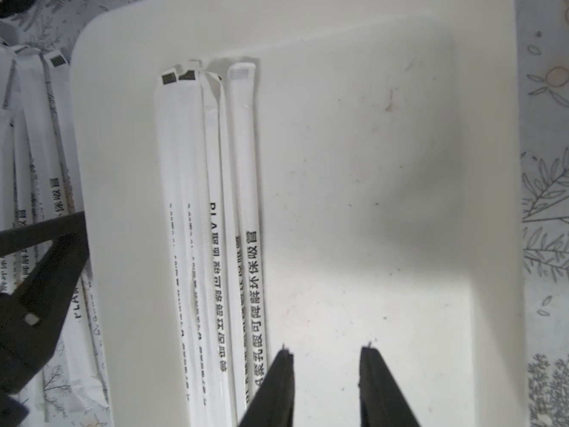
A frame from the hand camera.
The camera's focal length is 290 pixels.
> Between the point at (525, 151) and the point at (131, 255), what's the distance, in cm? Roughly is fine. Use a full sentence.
The actual distance between the point at (525, 151) and the point at (131, 255) is close to 20 cm.
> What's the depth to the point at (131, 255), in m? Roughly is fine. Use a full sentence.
The z-distance from the camera to the point at (131, 255) is 0.17 m.
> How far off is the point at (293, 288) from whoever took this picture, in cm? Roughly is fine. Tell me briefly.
The point at (293, 288) sits 16 cm from the camera.
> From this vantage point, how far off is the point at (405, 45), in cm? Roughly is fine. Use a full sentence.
The point at (405, 45) appears at a camera distance of 12 cm.
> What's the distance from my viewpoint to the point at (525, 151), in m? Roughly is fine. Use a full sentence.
The point at (525, 151) lies at roughly 0.11 m from the camera.
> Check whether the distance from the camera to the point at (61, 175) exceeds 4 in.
Yes
